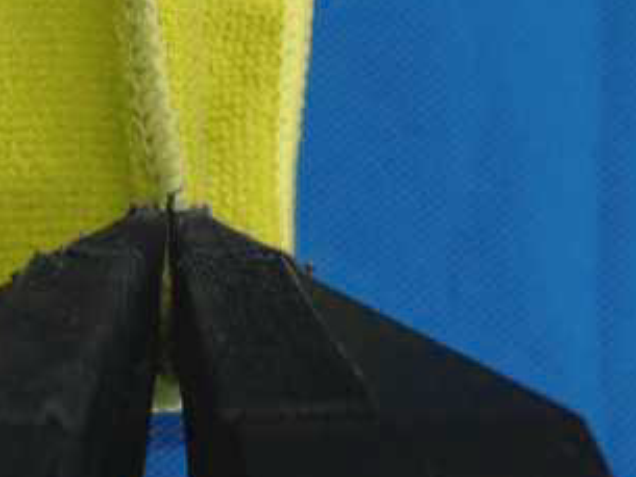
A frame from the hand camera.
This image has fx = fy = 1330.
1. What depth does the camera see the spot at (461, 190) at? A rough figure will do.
0.21m
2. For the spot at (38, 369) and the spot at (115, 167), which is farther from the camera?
the spot at (115, 167)
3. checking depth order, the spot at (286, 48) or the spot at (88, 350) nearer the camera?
the spot at (88, 350)
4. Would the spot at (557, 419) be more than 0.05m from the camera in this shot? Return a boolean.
true
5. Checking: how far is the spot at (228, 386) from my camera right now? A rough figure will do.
0.10m
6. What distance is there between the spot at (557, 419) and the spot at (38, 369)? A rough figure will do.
0.04m
